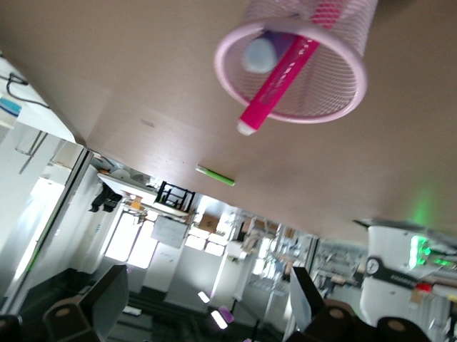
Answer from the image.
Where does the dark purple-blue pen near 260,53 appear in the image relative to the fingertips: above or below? above
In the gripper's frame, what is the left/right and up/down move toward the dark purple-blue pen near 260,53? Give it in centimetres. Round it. right 3 centimetres and up 13 centimetres
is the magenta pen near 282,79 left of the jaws no
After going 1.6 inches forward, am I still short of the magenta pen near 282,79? no
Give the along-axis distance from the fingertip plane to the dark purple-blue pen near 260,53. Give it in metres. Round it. approximately 0.01 metres
